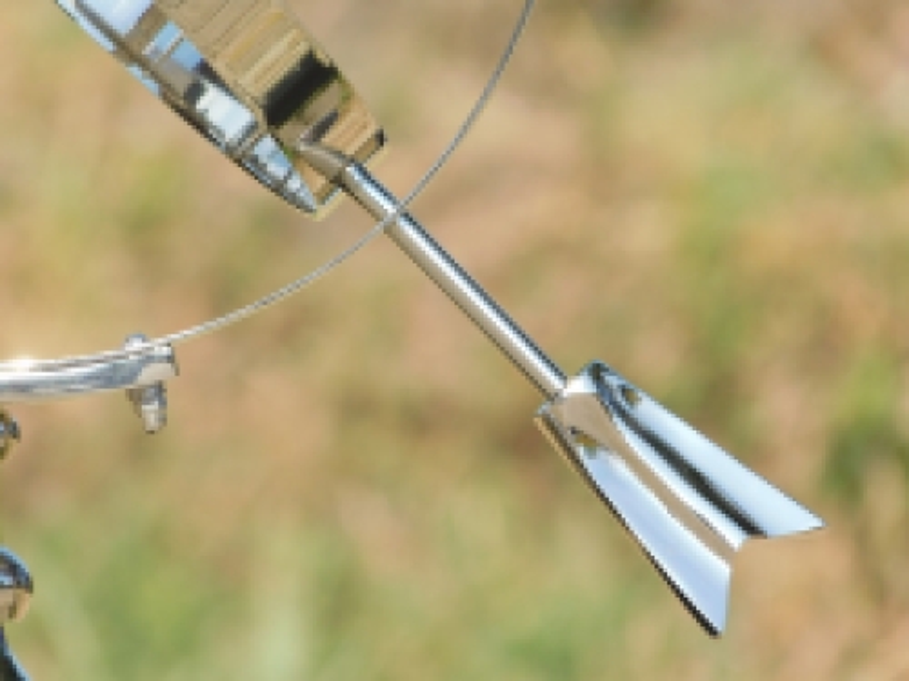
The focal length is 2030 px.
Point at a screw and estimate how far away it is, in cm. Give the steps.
Position in the image: (148, 396)
Opposite edges: (133, 335), (155, 433)
Apparent size = √((155 − 133)² + (433 − 335)²) = 100 px
Actual size ≈ 1.9 cm
Depth = focal length × actual size ÷ apparent size = 2030 × 1.9 ÷ 100 = 38.6 cm
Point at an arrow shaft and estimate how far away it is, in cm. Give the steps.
Position in the image: (453, 280)
Opposite edges: (346, 167), (560, 391)
Apparent size = √((560 − 346)² + (391 − 167)²) = 310 px
Actual size ≈ 6.0 cm
Depth = focal length × actual size ÷ apparent size = 2030 × 6.0 ÷ 310 = 39.3 cm
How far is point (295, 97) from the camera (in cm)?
40.6
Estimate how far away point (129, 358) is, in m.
0.377
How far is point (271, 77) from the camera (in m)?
0.401
